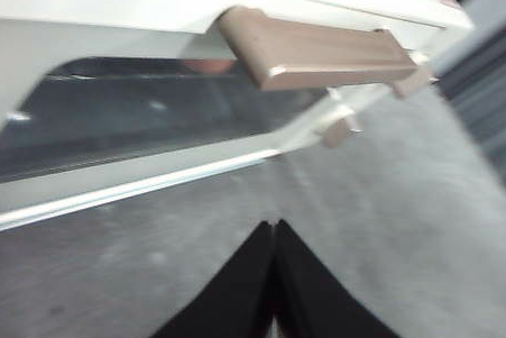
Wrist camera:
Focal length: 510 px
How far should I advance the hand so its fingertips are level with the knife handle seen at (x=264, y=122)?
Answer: I don't see a knife handle.
Is there a handle in view?
Answer: Yes.
